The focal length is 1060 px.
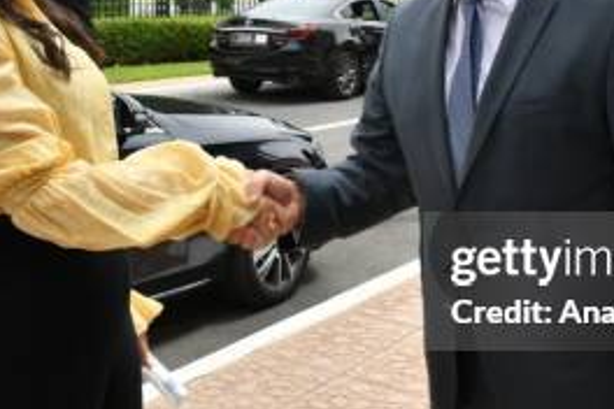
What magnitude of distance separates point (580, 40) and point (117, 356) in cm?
99

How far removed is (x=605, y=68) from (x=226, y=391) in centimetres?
271

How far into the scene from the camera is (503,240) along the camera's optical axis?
1.75 metres

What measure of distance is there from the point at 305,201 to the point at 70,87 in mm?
534

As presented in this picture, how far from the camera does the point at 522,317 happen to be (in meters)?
1.80

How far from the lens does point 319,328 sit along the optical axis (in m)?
4.79

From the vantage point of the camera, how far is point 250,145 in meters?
4.85

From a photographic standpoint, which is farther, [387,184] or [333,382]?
[333,382]

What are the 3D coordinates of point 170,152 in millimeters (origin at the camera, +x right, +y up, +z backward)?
(-224, 87, -1737)

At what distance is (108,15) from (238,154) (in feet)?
46.6

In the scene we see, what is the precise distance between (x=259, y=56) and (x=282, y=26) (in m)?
0.50

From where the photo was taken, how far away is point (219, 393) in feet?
13.2

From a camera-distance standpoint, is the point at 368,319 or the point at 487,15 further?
the point at 368,319

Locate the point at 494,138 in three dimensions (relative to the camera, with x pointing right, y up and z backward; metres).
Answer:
(0.30, 0.11, -1.69)

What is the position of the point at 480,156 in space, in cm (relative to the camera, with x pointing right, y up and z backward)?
(28, 8, -171)

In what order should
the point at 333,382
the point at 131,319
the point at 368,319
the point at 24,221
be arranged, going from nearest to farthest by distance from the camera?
the point at 24,221
the point at 131,319
the point at 333,382
the point at 368,319

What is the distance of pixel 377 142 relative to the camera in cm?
215

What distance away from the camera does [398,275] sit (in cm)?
572

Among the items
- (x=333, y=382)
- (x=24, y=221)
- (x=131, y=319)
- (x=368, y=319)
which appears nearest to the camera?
(x=24, y=221)

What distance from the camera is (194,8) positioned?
20443 millimetres

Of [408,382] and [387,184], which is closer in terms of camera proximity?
[387,184]

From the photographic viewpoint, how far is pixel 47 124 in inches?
64.1

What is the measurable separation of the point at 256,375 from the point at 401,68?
2.46 m
